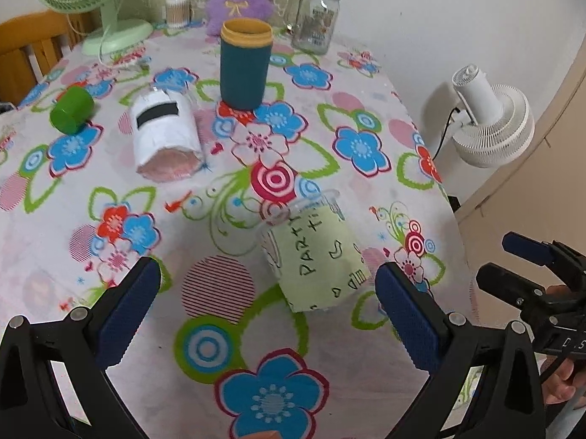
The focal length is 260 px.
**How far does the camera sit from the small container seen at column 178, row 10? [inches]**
18.0 in.

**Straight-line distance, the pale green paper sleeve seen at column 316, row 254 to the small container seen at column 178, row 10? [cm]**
I'd say 57.6 cm.

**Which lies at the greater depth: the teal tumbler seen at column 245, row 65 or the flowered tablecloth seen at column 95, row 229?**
Looks like the teal tumbler.

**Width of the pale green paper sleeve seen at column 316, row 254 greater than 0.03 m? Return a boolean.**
true

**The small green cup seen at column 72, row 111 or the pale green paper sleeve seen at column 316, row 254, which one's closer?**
The pale green paper sleeve is the nearer one.

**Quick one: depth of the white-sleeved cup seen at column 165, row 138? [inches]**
It's about 8.0 in away.

